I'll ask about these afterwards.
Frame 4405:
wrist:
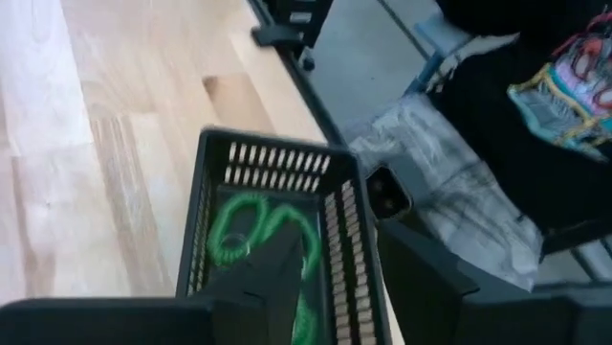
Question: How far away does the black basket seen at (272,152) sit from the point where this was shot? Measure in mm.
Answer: 218 mm

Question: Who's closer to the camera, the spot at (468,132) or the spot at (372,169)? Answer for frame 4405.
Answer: the spot at (372,169)

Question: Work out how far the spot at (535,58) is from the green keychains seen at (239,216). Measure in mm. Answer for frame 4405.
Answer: 606 mm

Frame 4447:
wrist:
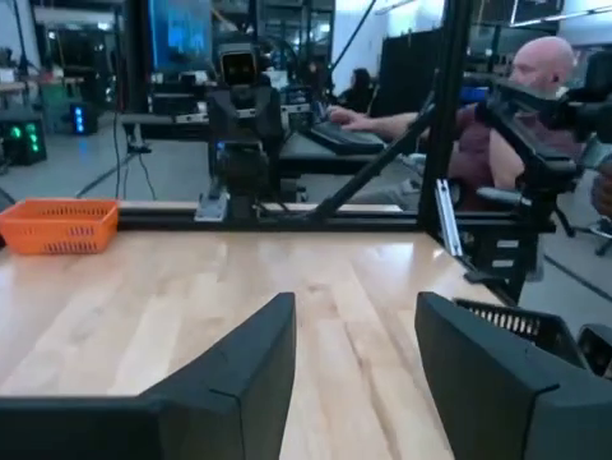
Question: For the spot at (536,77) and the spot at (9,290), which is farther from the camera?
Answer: the spot at (536,77)

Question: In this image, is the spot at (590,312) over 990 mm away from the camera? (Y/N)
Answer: Y

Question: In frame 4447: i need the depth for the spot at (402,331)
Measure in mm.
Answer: 479 mm

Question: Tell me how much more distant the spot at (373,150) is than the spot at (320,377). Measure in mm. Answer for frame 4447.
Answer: 775 mm

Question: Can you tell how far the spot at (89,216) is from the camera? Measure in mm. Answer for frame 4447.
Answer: 718 mm

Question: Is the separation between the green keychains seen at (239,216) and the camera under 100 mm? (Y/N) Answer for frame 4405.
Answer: N

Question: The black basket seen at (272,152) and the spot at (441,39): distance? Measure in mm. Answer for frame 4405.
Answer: 545 mm

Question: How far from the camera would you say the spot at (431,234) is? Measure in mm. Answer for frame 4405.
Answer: 234 mm

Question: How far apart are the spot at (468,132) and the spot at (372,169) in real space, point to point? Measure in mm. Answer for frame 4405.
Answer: 447 mm

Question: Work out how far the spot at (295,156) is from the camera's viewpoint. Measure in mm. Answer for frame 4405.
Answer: 222 mm

